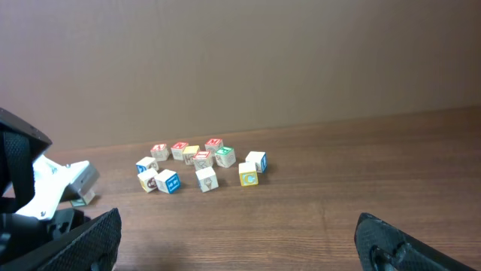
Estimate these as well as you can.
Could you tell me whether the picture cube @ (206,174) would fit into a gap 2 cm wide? no
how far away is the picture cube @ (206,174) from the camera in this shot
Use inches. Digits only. 17.0
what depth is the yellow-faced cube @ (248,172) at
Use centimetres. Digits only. 41.9
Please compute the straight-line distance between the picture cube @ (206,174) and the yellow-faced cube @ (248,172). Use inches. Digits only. 3.0
